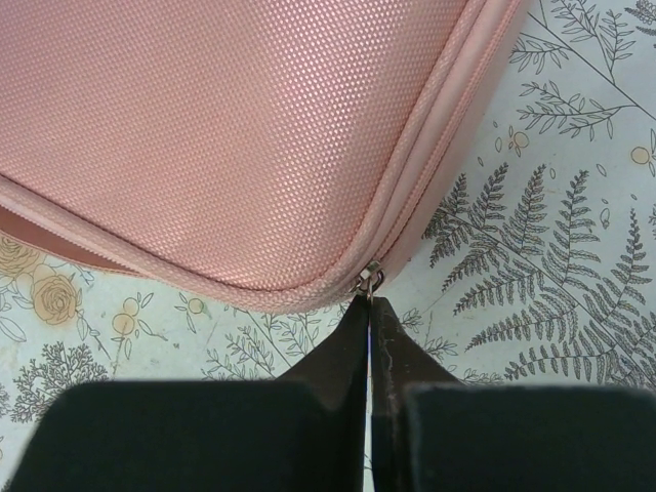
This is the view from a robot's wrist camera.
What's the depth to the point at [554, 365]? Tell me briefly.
Close to 199 mm.
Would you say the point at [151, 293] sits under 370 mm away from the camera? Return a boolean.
True
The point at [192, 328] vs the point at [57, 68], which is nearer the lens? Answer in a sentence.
Pretty sure it's the point at [57, 68].
